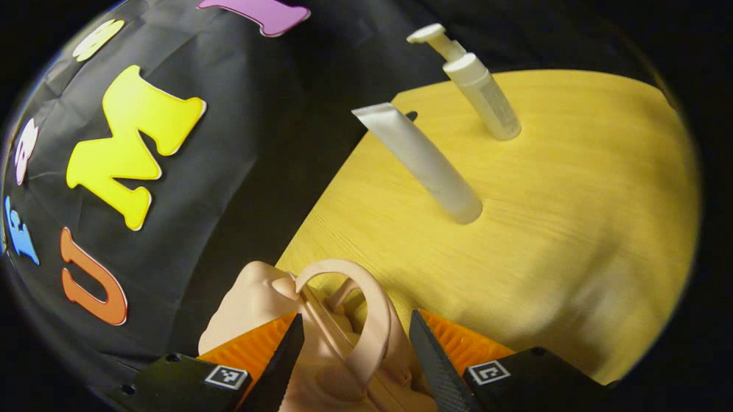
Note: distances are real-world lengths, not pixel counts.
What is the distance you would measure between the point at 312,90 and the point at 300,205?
301mm

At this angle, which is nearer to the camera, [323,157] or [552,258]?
[552,258]

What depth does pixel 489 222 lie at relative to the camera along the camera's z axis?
0.207 meters

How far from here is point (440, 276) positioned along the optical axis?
0.212 metres

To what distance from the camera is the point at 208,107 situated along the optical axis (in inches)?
13.81

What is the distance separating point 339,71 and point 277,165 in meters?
0.290

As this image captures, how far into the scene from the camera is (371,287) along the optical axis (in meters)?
0.155

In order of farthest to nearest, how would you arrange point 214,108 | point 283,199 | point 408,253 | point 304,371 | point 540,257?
point 283,199 → point 214,108 → point 408,253 → point 540,257 → point 304,371

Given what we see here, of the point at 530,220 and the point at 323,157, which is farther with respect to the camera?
the point at 323,157

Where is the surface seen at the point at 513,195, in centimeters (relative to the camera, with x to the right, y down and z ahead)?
(14.8, -1.4, 20.2)

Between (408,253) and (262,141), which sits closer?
(408,253)

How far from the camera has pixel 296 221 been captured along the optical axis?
52.3 centimetres

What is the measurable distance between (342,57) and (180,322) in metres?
0.911

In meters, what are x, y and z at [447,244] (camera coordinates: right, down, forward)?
(0.084, 0.045, 0.229)

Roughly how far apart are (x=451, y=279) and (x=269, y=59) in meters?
0.548

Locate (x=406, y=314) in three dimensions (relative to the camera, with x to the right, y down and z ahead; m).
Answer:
(0.041, 0.124, 0.211)

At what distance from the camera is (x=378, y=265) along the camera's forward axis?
278 mm

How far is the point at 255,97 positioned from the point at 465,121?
401mm

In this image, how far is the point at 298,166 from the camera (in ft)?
1.615

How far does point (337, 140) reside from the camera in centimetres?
51.6

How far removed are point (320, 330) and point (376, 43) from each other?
0.665 meters

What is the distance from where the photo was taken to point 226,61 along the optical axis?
33.2 cm

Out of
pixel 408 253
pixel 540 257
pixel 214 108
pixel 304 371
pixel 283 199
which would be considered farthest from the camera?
pixel 283 199
